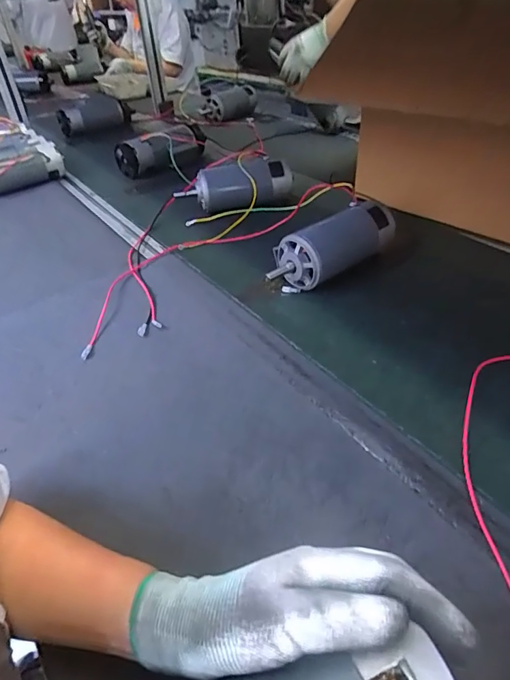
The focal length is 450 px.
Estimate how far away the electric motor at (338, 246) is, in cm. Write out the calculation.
Endpoints: (268, 279), (389, 211)
Real size ≈ 20.9 cm
Apparent size = √((389 - 268)² + (279 - 211)²) = 139 px
Distance from the camera = focal length · real size / apparent size = 450 · 20.9 / 139 = 67.7 cm
